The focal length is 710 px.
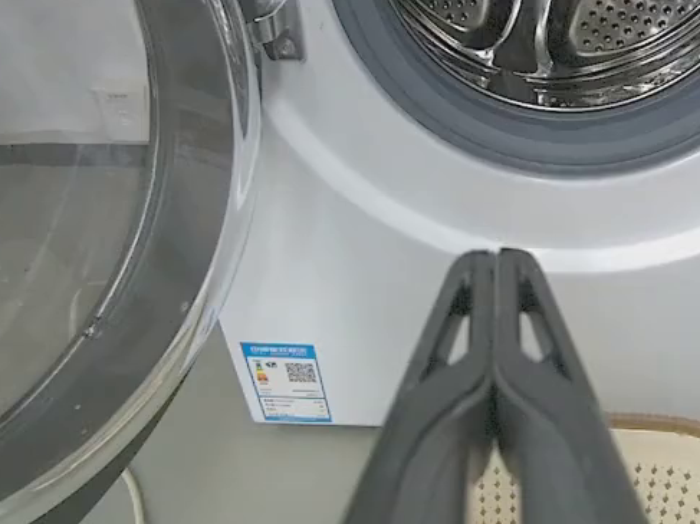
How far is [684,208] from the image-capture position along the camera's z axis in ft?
1.633

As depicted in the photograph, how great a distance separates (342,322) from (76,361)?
0.301 meters

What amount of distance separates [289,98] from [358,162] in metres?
0.068

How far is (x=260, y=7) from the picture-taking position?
476 mm

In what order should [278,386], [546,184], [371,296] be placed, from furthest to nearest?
[278,386] > [371,296] > [546,184]

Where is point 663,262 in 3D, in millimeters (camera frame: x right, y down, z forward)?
(240, 1, 513)

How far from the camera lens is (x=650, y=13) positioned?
2.393ft

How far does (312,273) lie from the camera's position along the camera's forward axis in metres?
0.599

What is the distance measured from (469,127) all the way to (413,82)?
0.171 feet

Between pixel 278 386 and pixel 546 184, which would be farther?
pixel 278 386

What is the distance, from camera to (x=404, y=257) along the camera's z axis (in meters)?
0.568

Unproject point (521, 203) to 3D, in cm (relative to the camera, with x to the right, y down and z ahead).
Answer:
(13.0, -4.5, 53.2)

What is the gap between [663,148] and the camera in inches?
18.67

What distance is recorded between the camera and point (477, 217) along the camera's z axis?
21.56 inches

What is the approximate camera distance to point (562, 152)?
50.1 centimetres

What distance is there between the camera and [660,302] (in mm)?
538

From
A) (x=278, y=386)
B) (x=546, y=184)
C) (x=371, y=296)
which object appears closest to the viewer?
(x=546, y=184)

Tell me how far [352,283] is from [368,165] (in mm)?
105

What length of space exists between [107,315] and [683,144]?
379 mm

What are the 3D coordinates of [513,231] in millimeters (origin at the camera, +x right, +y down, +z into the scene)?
(127, -23, 547)

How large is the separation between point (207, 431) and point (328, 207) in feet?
1.116

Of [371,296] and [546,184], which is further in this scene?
[371,296]
